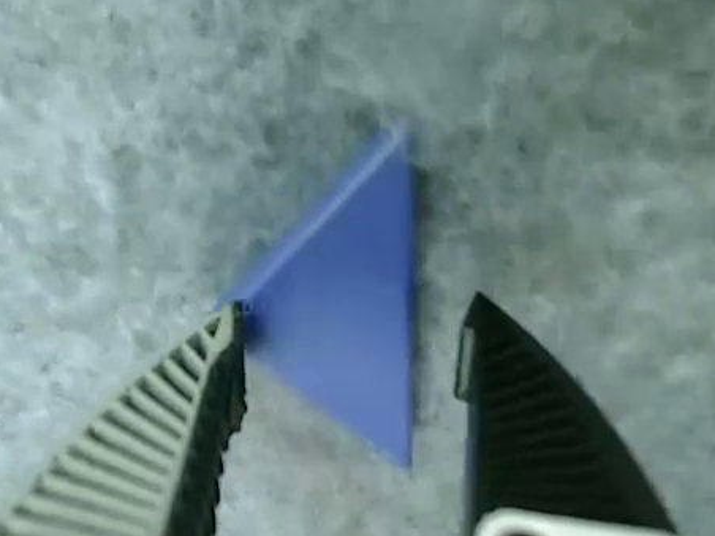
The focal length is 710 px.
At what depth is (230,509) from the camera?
15.4cm

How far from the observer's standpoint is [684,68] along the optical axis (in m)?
0.119

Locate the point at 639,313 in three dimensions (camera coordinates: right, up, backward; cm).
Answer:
(5.3, -0.9, -13.9)

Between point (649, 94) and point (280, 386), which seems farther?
point (280, 386)

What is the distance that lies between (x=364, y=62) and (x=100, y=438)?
0.225ft

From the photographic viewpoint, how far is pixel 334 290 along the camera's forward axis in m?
0.123

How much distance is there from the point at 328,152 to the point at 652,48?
0.180ft

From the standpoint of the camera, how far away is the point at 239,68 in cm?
11.3

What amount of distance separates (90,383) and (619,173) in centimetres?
10.5

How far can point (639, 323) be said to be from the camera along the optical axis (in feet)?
0.458

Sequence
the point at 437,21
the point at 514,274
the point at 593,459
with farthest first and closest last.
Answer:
the point at 514,274
the point at 437,21
the point at 593,459

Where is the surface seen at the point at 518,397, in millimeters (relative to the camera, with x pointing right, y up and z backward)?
(22, -18, -101)

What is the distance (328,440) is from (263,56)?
7.8 centimetres

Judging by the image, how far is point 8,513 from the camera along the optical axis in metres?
0.080

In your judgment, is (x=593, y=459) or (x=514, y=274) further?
(x=514, y=274)

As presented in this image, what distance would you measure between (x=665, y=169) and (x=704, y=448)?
6.4 centimetres

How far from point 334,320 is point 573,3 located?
0.211 ft

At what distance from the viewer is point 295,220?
12.5 cm

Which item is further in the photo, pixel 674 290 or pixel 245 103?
pixel 674 290

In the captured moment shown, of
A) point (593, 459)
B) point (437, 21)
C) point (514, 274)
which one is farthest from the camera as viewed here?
point (514, 274)

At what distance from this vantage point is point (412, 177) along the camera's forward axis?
0.121m

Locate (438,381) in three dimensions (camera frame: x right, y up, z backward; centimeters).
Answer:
(1.6, -2.2, -14.2)

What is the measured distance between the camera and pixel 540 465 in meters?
0.090
